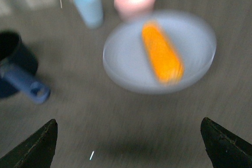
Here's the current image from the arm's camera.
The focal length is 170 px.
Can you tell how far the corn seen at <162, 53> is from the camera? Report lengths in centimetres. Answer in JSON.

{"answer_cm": 31.4}

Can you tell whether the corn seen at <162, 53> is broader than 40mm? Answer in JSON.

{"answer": true}

